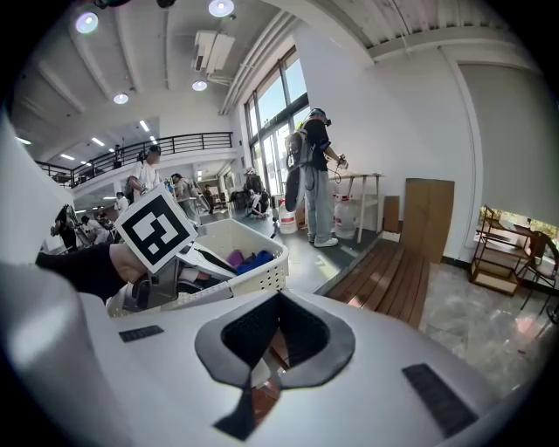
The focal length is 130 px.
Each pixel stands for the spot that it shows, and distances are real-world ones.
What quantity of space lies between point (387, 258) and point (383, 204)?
0.777 m

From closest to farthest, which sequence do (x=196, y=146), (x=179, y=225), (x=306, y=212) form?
(x=179, y=225)
(x=306, y=212)
(x=196, y=146)

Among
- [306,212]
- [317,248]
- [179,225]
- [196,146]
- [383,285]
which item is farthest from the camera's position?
[196,146]

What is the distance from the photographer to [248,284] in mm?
133

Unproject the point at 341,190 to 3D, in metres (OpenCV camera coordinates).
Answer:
(0.958, -0.535, 1.925)

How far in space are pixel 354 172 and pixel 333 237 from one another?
1040 millimetres

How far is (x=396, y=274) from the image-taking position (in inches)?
35.32

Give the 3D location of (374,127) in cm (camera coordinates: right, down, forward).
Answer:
(124.2, -129.1, 129.8)

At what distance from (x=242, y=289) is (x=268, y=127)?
14.421ft

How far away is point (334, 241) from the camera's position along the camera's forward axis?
4.551ft

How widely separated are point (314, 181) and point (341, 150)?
3.673 ft

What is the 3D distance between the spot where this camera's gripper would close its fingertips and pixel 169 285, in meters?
0.129

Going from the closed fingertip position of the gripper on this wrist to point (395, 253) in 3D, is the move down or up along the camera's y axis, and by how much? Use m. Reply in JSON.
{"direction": "down", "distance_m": 0.262}

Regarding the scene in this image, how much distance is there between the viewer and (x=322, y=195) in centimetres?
123.6

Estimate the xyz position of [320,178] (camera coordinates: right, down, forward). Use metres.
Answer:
(0.381, -0.440, 1.183)

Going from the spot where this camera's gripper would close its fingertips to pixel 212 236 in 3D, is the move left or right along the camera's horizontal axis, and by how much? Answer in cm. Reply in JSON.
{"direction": "left", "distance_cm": 22.0}

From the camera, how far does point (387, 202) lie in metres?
1.453

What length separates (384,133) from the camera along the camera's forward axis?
4.008 ft

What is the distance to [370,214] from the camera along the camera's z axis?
1567 mm

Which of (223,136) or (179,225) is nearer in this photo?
(179,225)

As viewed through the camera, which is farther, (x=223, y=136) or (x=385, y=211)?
(x=223, y=136)

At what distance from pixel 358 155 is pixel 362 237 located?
1.158m

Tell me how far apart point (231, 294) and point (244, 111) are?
639.1cm

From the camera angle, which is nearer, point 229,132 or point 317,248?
point 317,248

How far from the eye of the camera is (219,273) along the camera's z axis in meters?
0.162

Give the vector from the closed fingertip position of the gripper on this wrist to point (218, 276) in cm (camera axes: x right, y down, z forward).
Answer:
(-7.7, 1.7, 5.6)

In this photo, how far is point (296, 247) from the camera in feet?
4.994
